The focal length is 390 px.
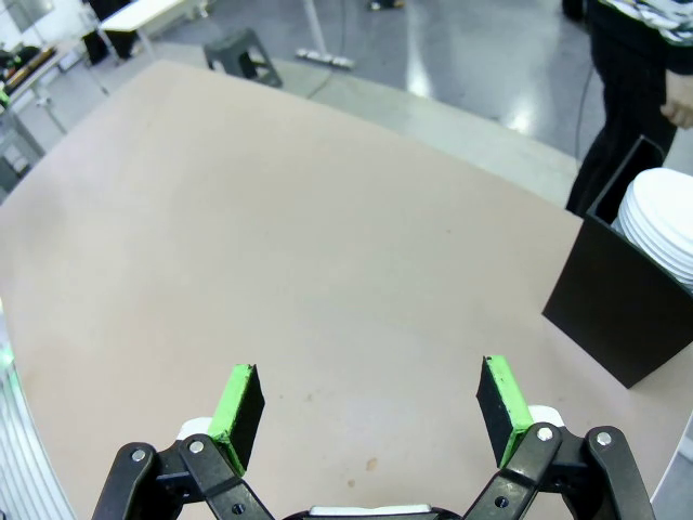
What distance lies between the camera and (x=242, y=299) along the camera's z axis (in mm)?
390

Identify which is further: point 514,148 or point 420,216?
point 514,148

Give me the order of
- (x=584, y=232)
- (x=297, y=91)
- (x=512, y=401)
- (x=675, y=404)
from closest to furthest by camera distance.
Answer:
(x=512, y=401) → (x=584, y=232) → (x=675, y=404) → (x=297, y=91)

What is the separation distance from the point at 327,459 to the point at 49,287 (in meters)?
0.486

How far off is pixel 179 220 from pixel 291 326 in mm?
231

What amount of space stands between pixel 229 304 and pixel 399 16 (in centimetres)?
278.4

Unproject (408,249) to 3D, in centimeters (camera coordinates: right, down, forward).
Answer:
(6.1, -2.0, 38.1)

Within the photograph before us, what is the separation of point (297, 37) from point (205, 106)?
233.2cm

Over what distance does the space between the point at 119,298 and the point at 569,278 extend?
1.554ft

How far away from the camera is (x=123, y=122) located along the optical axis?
0.675 m

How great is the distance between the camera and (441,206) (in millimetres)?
400

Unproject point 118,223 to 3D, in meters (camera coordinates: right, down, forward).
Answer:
(-0.332, -0.067, 0.506)

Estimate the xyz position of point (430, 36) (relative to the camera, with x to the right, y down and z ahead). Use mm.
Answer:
(533, -1486, 2164)

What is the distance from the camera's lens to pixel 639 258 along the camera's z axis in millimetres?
184

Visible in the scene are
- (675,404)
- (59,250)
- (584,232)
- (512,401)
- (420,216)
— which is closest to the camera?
(512,401)

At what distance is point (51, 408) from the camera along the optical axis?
1.205 ft

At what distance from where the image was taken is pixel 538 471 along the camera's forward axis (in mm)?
73

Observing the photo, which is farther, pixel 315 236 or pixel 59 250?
pixel 59 250

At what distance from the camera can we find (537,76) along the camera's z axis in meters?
1.764

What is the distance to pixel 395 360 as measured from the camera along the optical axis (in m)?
0.327

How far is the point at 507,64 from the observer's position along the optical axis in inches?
73.36

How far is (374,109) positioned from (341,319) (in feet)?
5.583

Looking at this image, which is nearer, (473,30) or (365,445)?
(365,445)
